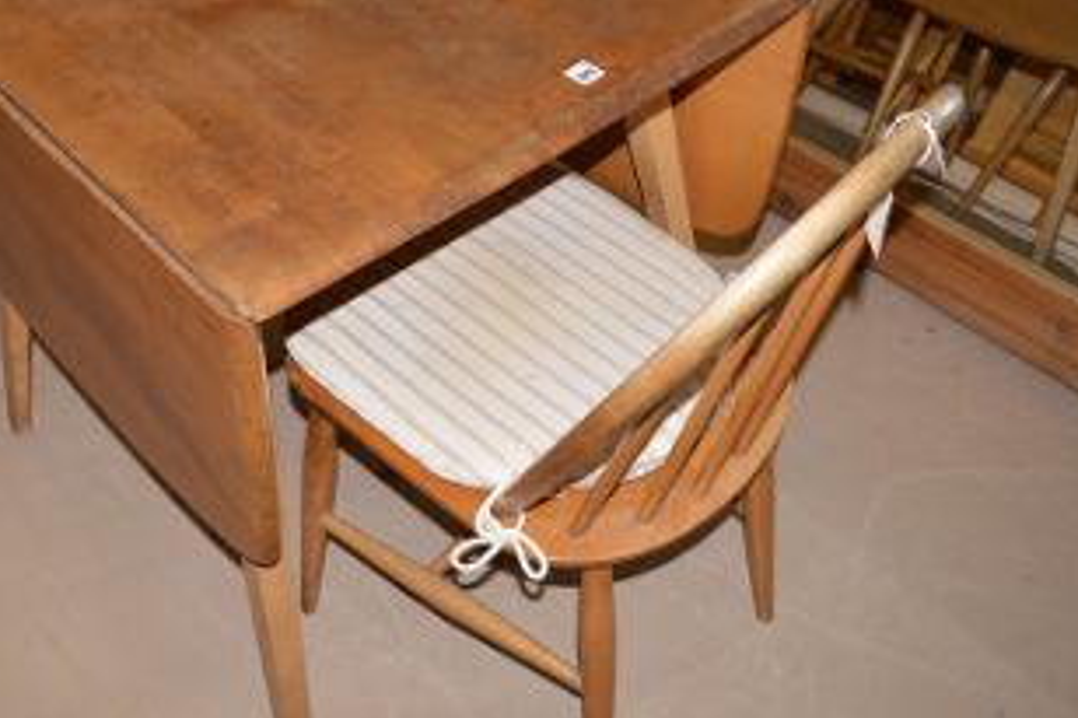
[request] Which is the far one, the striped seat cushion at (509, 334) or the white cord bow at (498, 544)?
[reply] Looks like the striped seat cushion.
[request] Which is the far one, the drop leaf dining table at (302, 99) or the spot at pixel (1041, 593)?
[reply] Looks like the spot at pixel (1041, 593).
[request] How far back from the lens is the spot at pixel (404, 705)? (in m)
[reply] About 1.522 m.
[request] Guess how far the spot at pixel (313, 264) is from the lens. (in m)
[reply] Looks like 0.998 m.
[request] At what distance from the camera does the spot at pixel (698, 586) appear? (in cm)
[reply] About 163.2 cm from the camera.
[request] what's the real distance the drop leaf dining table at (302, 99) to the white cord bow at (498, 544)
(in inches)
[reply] It comes to 15.9 in.
